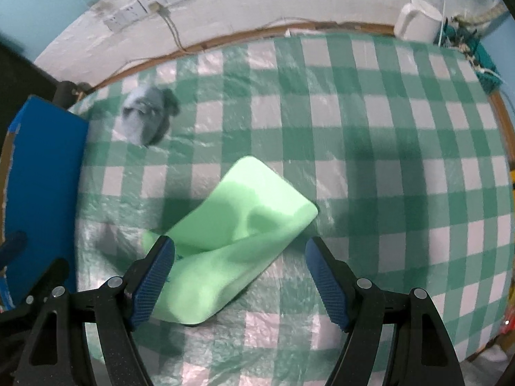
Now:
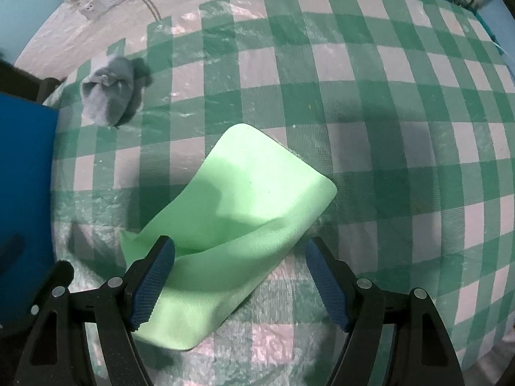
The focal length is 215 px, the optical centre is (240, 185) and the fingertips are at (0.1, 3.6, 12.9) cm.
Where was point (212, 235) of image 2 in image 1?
[221, 239]
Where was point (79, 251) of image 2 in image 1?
[102, 246]
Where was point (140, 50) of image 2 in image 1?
[170, 82]
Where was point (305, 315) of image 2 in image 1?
[289, 307]
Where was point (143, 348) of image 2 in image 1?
[150, 332]
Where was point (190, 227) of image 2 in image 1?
[205, 233]
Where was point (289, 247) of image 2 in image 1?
[278, 252]
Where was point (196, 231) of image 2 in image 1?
[209, 236]
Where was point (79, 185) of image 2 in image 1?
[107, 191]
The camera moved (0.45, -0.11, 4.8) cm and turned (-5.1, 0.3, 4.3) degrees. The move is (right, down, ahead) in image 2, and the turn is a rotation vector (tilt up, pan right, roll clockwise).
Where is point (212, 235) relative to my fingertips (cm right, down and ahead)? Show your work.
Match in image 1: (221, 239)
Lens distortion: too large to triangulate
Estimated depth ≈ 14.4 cm
Right of the camera = (x - centre x) * depth / focal length = (212 - 240) * 14.4 / 215 = -1.9 cm
Down from the camera = (y - centre y) * depth / focal length = (235 - 185) * 14.4 / 215 = 3.3 cm
Offset = (right, down, depth) - fingertips = (-1.9, 3.3, 14.4) - (0.1, 3.6, 12.9) = (-2.0, -0.3, 1.5) cm
Would closing now pinch that exact spot? maybe
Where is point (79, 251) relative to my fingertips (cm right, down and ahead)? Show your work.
Match in image 1: (102, 246)
Lens distortion: too large to triangulate
Estimated depth ≈ 16.6 cm
Right of the camera ≈ -16.4 cm
Down from the camera ≈ 6.7 cm
Offset = (right, down, depth) - fingertips = (-16.4, 6.7, 16.6) - (0.1, 3.6, 12.9) = (-16.5, 3.1, 3.7) cm
Would closing now pinch that exact spot? no
